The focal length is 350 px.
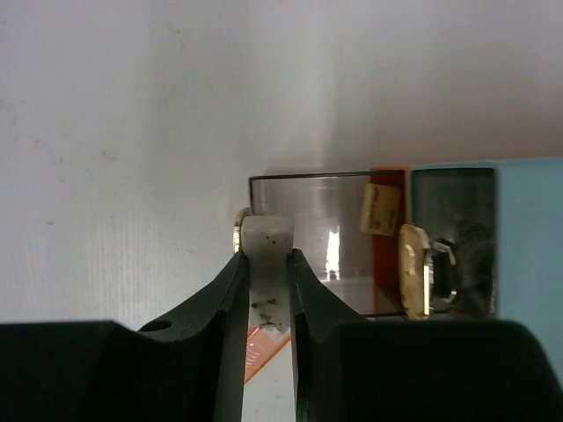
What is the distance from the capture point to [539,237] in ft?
0.322

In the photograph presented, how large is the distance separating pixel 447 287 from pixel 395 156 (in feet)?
0.437

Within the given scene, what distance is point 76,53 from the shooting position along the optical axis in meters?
0.231

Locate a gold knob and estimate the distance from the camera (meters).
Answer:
[413, 264], 0.134 meters

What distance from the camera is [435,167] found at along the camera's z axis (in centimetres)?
13.7

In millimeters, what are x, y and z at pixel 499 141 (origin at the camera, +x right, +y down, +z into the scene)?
(150, -50, 240)

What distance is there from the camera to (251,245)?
131mm

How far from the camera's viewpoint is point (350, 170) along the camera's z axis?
24.2 cm

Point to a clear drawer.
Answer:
[309,229]

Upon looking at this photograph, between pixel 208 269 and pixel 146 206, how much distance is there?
0.062m

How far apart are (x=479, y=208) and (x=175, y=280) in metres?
0.205

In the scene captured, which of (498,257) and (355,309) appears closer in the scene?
(498,257)

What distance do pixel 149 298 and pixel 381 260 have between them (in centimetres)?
16.8

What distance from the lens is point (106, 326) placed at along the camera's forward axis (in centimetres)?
3.4

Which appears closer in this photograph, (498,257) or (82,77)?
(498,257)

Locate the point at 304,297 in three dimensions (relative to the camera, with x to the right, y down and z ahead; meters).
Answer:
(0.006, 0.022, 0.092)

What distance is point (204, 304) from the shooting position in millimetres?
89

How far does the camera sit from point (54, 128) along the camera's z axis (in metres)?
0.236

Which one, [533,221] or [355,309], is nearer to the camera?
[533,221]

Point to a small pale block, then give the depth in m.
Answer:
[266, 256], 0.132 m
